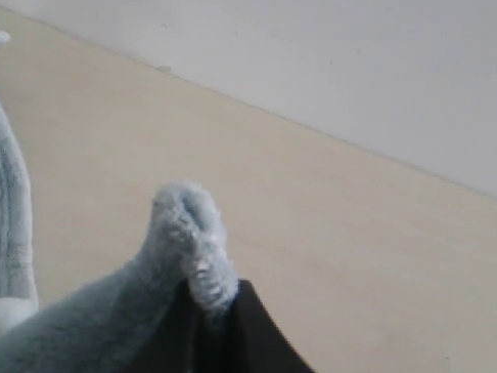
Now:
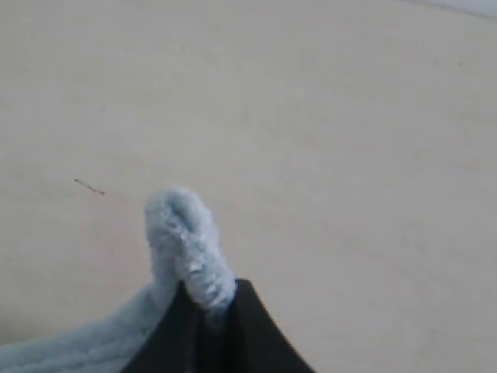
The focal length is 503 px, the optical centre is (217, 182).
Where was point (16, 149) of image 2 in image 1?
[140, 179]
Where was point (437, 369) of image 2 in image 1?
[390, 358]
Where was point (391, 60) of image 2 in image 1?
[379, 187]
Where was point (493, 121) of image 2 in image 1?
[445, 234]
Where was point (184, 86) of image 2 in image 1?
[244, 171]
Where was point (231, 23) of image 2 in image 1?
[278, 146]
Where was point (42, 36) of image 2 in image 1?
[163, 128]
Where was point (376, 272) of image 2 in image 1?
[356, 295]
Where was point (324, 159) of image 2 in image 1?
[329, 228]
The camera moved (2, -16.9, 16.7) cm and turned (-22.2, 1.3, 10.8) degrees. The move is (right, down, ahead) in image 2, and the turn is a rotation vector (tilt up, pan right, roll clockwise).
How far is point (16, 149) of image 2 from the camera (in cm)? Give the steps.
Same point in image 1: (140, 179)
Lens distortion: small
With the camera's turn undone = (140, 179) rotated by (22.2, -1.3, -10.8) degrees = (103, -8)
Disparity in y = -8 - 149 = -157 px
Pixels from centre = -8 - 182 = -190 px
Depth = (focal length * move down - pixels from centre * move ahead) / disparity = (503 * (-16.9) - (-190) * 16.7) / (-157) = (-8500.7 - (-3173)) / (-157) = -5327.7 / (-157) = 33.9 cm
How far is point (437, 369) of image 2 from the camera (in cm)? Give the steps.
Same point in image 1: (390, 358)
Lens distortion: small
With the camera's turn undone = (390, 358) rotated by (22.2, -1.3, -10.8) degrees = (380, 125)
Disparity in y = 125 - 369 = -244 px
Pixels from centre = 125 - 182 = -57 px
Depth = (focal length * move down - pixels from centre * move ahead) / disparity = (503 * (-16.9) - (-57) * 16.7) / (-244) = (-8500.7 - (-951.9)) / (-244) = -7548.8 / (-244) = 30.9 cm
